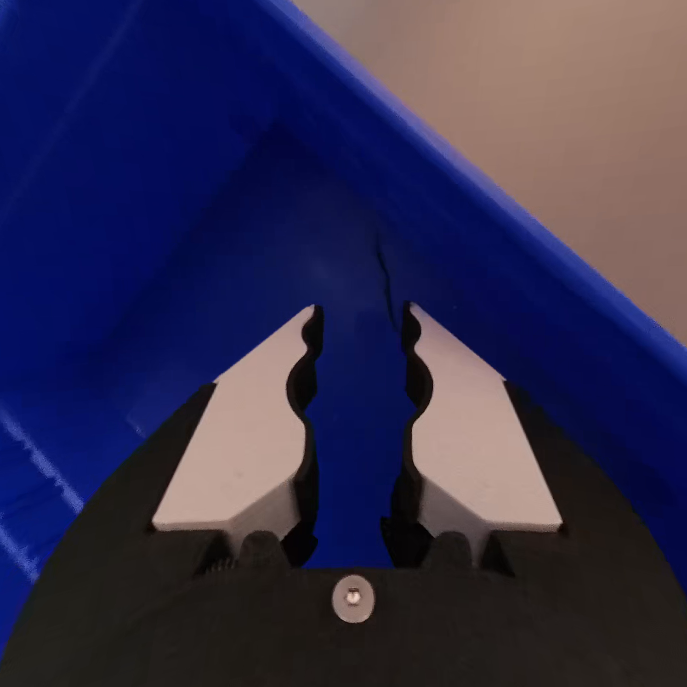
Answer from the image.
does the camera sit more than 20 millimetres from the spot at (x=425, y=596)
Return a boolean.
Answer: true
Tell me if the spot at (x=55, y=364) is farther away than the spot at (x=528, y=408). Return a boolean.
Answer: true
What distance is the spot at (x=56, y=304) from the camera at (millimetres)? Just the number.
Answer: 185
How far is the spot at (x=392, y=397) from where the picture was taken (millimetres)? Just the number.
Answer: 184
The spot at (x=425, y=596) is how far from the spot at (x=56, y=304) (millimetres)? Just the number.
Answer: 206
